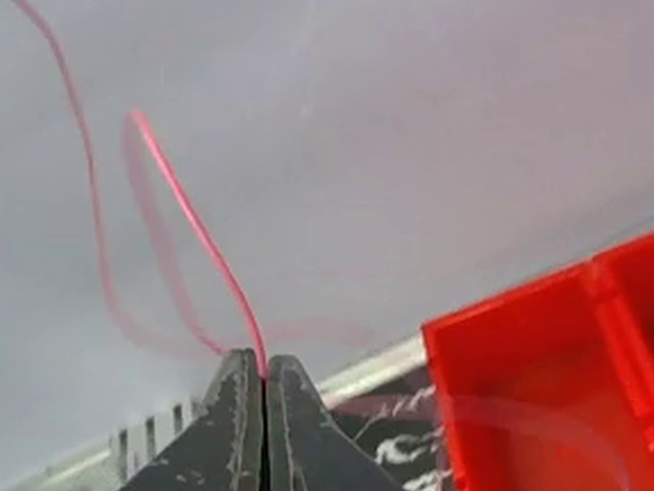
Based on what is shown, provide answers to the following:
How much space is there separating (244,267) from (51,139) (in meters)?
0.181

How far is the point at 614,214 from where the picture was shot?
0.720 metres

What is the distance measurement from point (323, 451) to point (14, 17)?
1.607 feet

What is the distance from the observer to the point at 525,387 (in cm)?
63.9

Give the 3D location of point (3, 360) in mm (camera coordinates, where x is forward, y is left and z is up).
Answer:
(718, 267, -94)

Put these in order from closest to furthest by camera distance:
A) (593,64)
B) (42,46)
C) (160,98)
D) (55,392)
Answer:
(42,46) → (160,98) → (593,64) → (55,392)

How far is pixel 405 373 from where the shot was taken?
0.696 metres

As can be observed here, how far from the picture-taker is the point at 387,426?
672 mm

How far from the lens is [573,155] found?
67.1 cm

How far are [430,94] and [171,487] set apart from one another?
54.2 cm

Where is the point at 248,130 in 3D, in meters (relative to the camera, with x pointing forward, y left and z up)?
(0.604, 0.054, 0.078)

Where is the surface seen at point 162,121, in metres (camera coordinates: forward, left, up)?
(0.588, 0.110, 0.082)

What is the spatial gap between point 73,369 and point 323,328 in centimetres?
21.3

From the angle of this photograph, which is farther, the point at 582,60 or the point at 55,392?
the point at 55,392

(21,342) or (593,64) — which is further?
(21,342)

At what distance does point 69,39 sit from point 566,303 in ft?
1.189

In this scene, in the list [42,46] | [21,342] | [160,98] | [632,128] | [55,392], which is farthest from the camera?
[55,392]

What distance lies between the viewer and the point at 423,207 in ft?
2.225

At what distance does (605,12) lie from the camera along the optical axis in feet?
1.933

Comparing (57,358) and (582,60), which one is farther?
(57,358)

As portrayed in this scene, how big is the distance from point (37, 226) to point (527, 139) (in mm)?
359

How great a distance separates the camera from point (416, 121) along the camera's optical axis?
24.53 inches

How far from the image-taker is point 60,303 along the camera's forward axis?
0.684 metres
